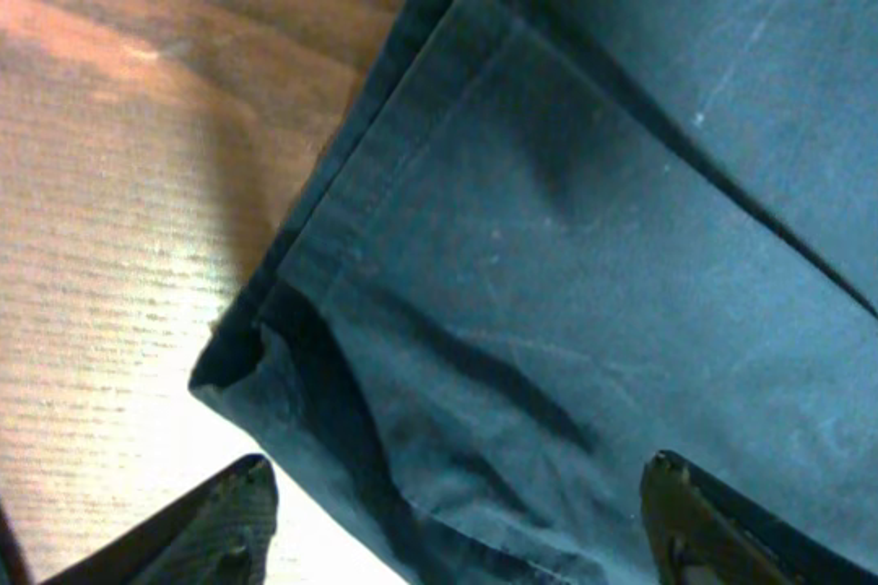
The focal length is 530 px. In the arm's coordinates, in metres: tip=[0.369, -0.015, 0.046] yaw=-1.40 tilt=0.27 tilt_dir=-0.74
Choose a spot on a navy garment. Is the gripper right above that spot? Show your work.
Navy garment: at (621, 259)
Going straight down, the gripper lands at: (414, 358)
Offset right in the image ≈ 0.059 m
Offset up in the image ≈ 0.026 m
Image right, in the arm's axes = (cos(yaw), sin(yaw)) = (cos(-1.40), sin(-1.40)) = (0.170, -0.985)
Image up, in the arm's axes = (-sin(yaw), cos(yaw)) = (0.985, 0.170)
Move = offset right × image right + offset up × image up = 0.059 × (0.170, -0.985) + 0.026 × (0.985, 0.170) = (0.036, -0.054) m
Target = tip + move = (0.369, -0.015) + (0.036, -0.054) = (0.405, -0.069) m
Length of the move = √(0.036² + (-0.054)²) = 0.065 m
Lined up (within 0.02 m)? 0.065 ≥ 0.02, so no
